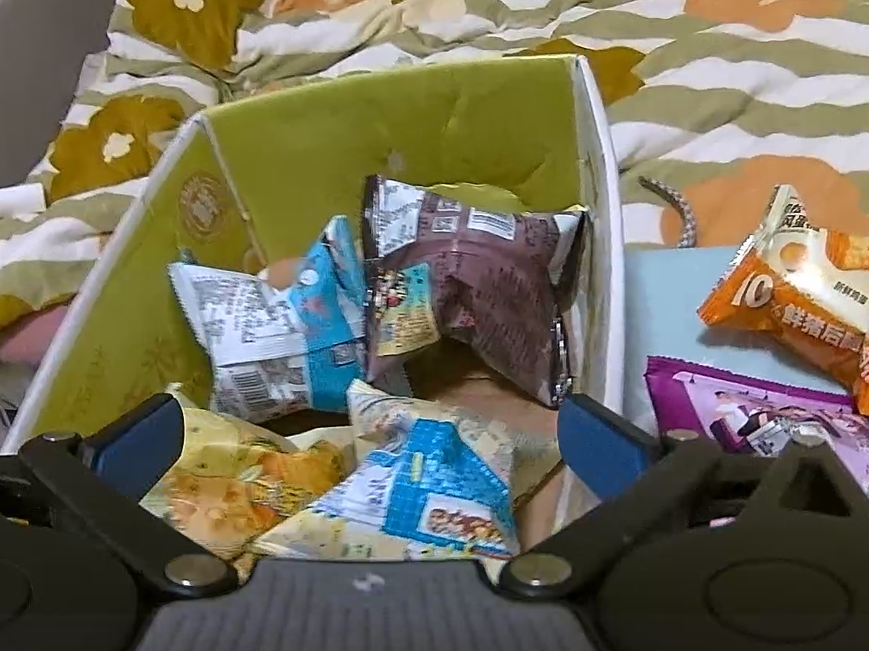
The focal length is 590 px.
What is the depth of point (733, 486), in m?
0.07
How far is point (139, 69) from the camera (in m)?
1.13
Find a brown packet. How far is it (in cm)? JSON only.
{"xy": [485, 279], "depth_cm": 27.9}
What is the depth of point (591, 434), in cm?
11.1
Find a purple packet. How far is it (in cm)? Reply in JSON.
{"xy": [748, 415], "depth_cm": 18.9}
